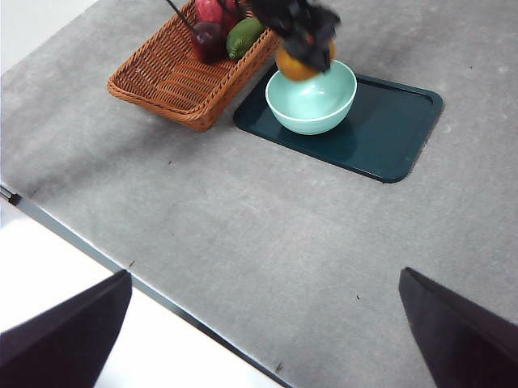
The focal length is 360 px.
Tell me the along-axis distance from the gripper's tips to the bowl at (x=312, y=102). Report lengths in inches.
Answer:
17.4 in
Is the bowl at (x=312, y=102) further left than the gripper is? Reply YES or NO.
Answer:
NO
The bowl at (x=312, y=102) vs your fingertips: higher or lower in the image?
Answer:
higher
